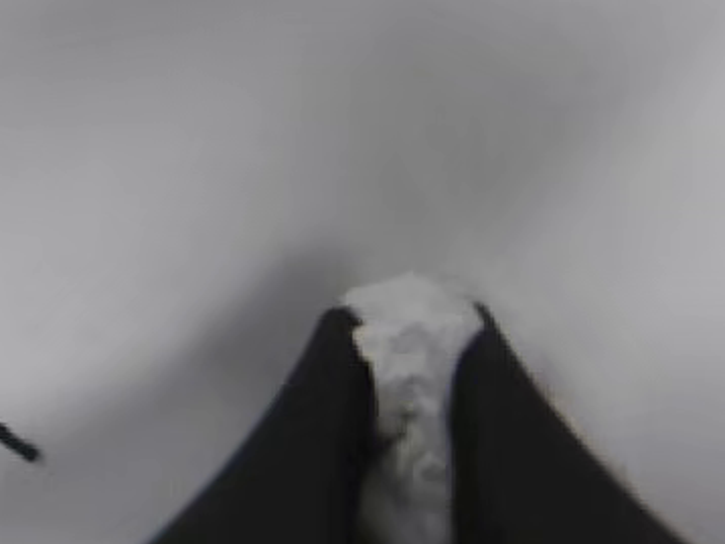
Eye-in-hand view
Operator: Tell me how far into the scene the surface at (112, 437) sits, measured from the camera.
Robot: 132 mm.
Operator: Depth ordering question: the surface at (487, 387) in front of the surface at (339, 300) relative to the camera?
Robot: Yes.
Operator: The surface at (306, 399) is how far from the camera?
Robot: 97 mm.
Operator: How far into the scene is the surface at (84, 9), counting from the camera?
Robot: 108 mm.
Operator: Along the viewing direction, how far away is the surface at (610, 304)?
Robot: 122 mm.
Operator: How far off is the surface at (401, 152) from whoever took this picture?
Robot: 115 mm.
Operator: I'm wondering how far the surface at (306, 399) is from the surface at (112, 437).
Robot: 45 mm.
